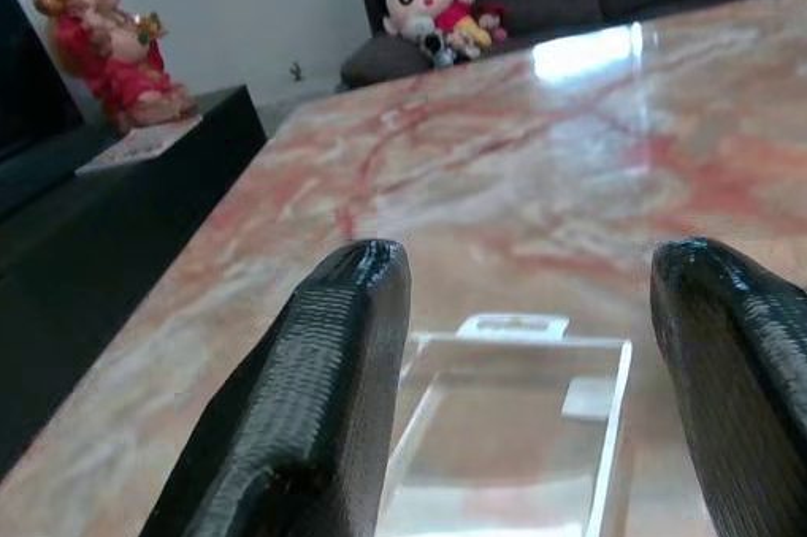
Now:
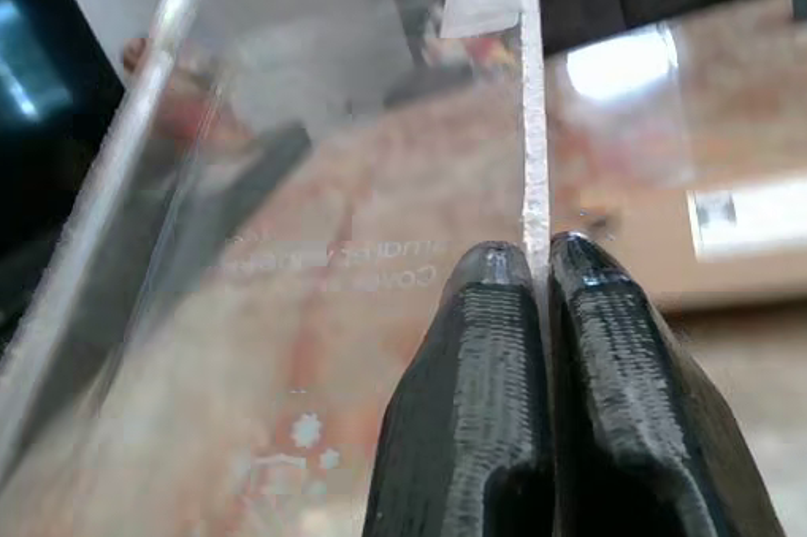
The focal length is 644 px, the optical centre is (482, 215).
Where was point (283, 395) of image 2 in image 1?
out of view
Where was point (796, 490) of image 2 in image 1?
out of view
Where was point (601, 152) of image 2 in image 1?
[701, 165]
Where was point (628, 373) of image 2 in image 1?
on the gripper
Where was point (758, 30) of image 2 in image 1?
out of view
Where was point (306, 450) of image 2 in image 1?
out of view
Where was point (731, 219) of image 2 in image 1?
out of view
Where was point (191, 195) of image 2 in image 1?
out of view
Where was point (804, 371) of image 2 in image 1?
out of view
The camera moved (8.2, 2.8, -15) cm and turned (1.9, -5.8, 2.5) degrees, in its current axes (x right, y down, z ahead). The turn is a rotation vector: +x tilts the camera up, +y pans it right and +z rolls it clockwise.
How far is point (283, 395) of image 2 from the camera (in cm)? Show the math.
Match in image 1: out of view, so can't triangulate
Estimated depth ≈ 12.4 cm
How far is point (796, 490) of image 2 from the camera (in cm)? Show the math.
Match in image 1: out of view, so can't triangulate
Estimated depth ≈ 21.9 cm
